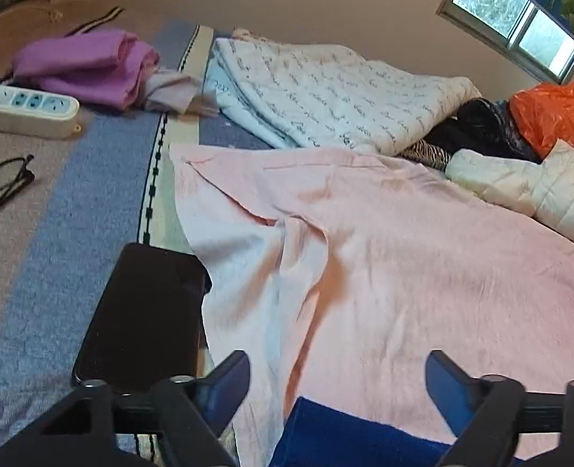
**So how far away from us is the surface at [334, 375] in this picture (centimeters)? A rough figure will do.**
~24 cm

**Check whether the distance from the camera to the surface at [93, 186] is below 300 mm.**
no

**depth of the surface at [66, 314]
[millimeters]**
~246 mm

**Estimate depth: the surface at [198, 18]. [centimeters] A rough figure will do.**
~159 cm

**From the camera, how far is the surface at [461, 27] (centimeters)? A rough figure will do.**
~178 cm

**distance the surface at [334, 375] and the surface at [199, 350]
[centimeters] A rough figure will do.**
~9 cm

